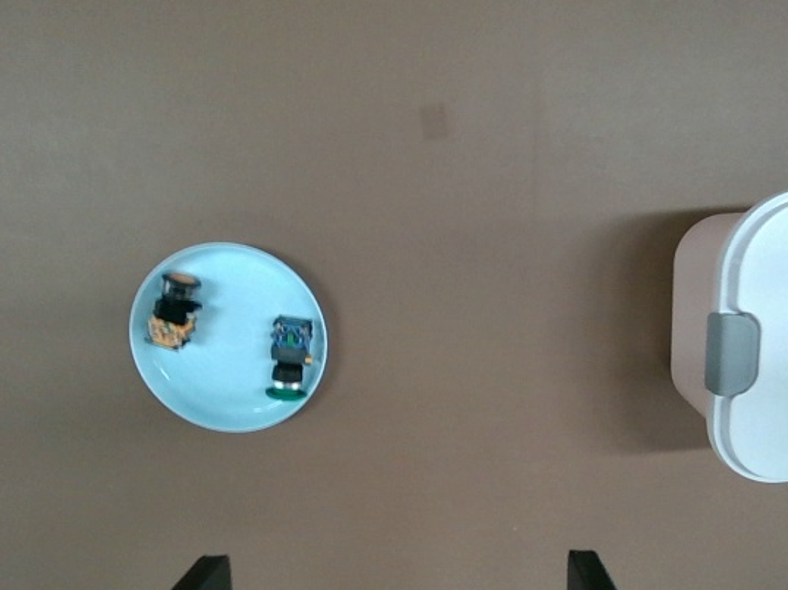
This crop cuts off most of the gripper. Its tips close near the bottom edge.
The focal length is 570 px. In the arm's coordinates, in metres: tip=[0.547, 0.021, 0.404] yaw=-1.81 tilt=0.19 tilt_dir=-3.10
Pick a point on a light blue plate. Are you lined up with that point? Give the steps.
Light blue plate: pixel (214, 382)
Going straight down, the gripper lands at: (405, 301)
Gap right in the picture ≈ -0.191 m
Gap up in the picture ≈ -0.074 m
Picture right, in the arm's axes = (cos(yaw), sin(yaw)) = (cos(-1.81), sin(-1.81)) = (-0.237, -0.972)
Picture up, in the arm's axes = (-sin(yaw), cos(yaw)) = (0.972, -0.237)
Move = gap right * picture right + gap up * picture up = -0.191 * (-0.237, -0.972) + (-0.074) * (0.972, -0.237) = (-0.027, 0.203) m
Target = tip + move = (0.547, 0.021) + (-0.027, 0.203) = (0.520, 0.224) m
Distance to move = sqrt((-0.027)^2 + 0.203^2) = 0.205 m
Lined up (within 0.02 m)? 0.205 >= 0.02, so no
